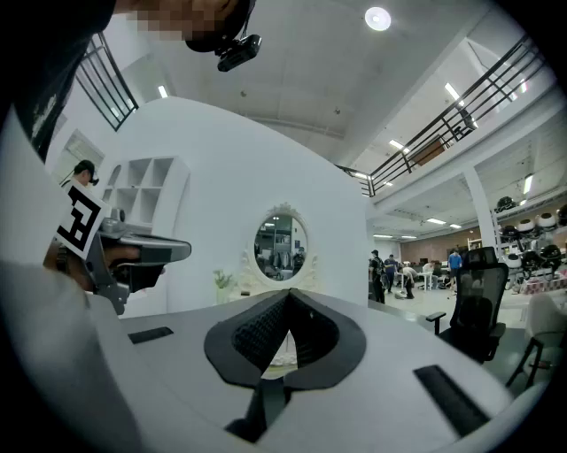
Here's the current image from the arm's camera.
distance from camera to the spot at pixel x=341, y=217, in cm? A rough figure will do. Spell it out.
One hundred twenty-six centimetres
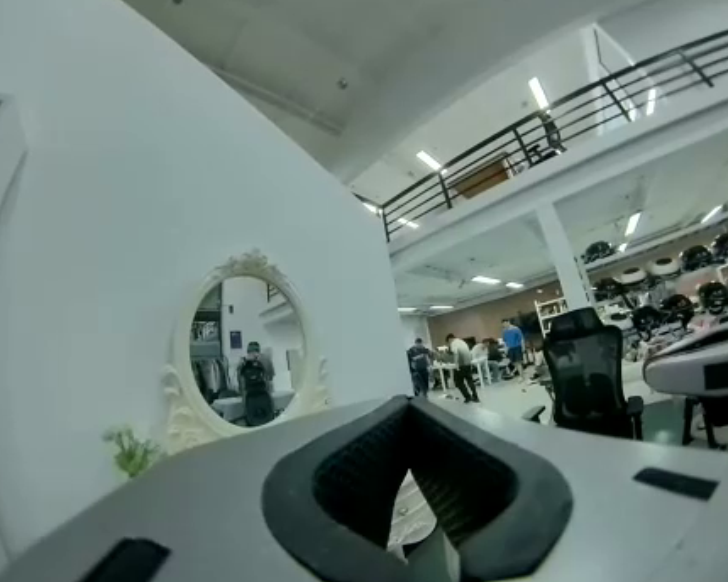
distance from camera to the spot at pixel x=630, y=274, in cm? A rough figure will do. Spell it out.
One hundred sixty-nine centimetres
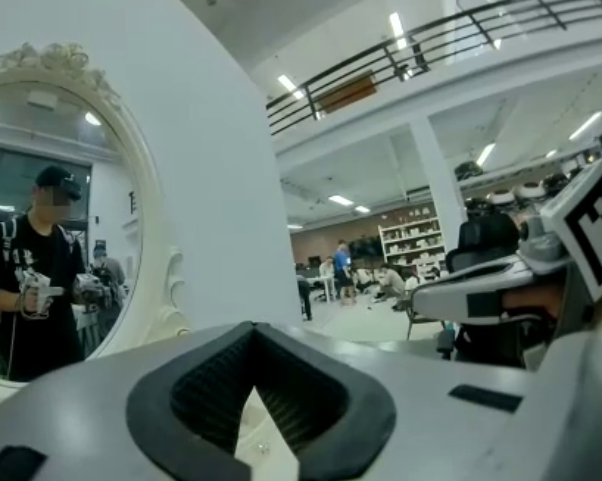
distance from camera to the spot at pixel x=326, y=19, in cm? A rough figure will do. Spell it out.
Two hundred eighty-four centimetres
